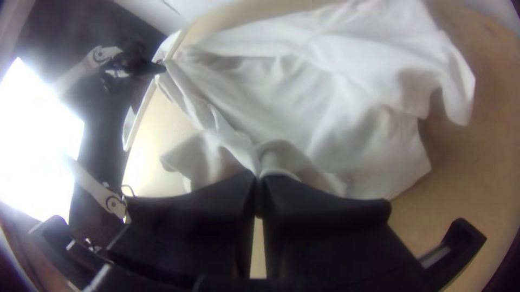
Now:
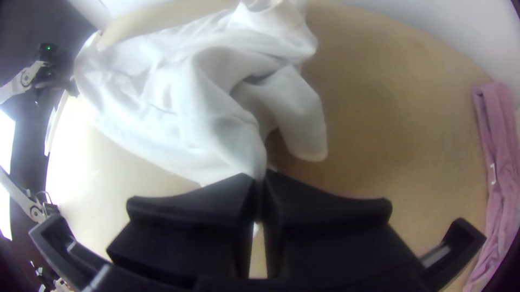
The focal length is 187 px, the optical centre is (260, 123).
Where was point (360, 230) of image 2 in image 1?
on the gripper
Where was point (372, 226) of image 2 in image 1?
on the gripper
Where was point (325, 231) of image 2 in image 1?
on the gripper
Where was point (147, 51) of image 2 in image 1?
[284, 31]
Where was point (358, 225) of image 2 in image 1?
on the gripper
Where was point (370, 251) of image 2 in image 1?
on the gripper
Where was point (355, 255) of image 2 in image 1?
on the gripper
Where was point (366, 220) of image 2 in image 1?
on the gripper
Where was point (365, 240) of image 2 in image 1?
on the gripper
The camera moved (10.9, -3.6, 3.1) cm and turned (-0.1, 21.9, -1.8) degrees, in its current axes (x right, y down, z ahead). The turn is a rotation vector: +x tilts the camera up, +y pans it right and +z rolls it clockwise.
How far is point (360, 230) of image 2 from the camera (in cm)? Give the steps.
Same point in image 1: it moves with the camera, so can't triangulate
Depth: about 3.8 cm
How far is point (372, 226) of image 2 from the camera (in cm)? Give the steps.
Same point in image 1: it moves with the camera, so can't triangulate
Depth: about 3.8 cm
